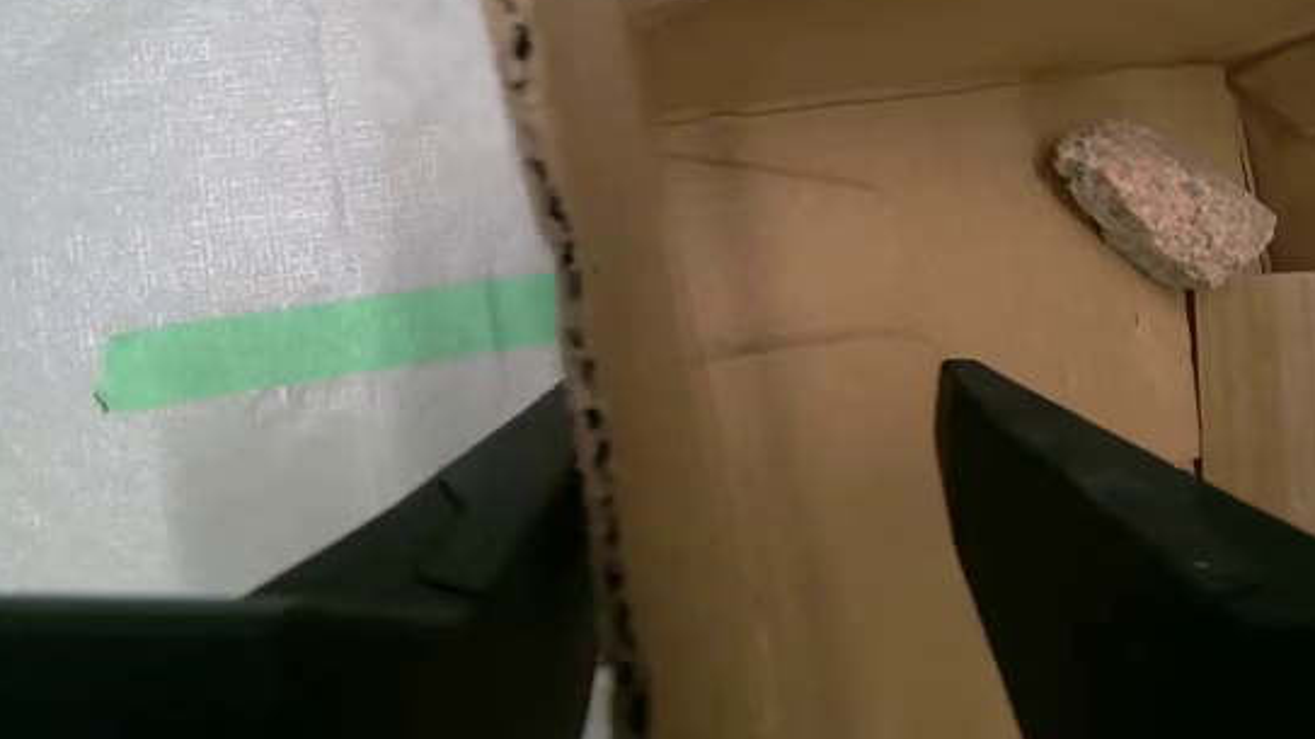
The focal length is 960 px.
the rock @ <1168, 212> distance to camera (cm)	27.2
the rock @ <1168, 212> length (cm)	6.5
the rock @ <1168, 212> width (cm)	3.4
